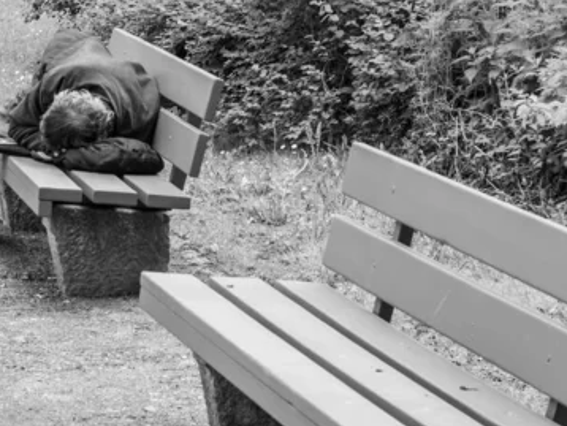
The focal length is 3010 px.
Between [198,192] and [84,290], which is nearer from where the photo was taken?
[84,290]

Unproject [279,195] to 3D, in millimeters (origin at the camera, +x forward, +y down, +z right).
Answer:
(16308, -95, -21)

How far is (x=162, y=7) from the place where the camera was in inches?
856

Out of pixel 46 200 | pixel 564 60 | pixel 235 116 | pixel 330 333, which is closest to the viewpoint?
pixel 330 333

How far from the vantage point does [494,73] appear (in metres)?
16.7

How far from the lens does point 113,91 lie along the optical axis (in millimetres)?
13503

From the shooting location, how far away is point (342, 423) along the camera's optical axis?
23.1ft

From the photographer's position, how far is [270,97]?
64.2 ft

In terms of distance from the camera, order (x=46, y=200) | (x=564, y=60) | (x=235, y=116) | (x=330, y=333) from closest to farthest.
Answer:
(x=330, y=333), (x=46, y=200), (x=564, y=60), (x=235, y=116)

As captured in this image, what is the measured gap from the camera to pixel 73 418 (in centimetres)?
1011

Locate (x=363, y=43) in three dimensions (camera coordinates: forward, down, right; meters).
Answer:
(18.61, -1.05, 0.49)

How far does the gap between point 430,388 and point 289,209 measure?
26.2 feet

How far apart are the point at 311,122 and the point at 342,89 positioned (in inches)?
11.6

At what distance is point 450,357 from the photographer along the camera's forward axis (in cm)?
1161

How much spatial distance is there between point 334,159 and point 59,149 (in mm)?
4371

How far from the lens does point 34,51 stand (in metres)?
28.2

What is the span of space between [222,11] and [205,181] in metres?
3.40

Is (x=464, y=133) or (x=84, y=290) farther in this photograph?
(x=464, y=133)

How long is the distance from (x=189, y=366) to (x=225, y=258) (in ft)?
10.6

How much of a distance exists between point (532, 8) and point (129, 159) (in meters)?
4.47

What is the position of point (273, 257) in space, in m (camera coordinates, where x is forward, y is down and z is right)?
(14.56, 0.21, -0.05)

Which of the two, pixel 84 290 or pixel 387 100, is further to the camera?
pixel 387 100

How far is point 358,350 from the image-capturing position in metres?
8.54
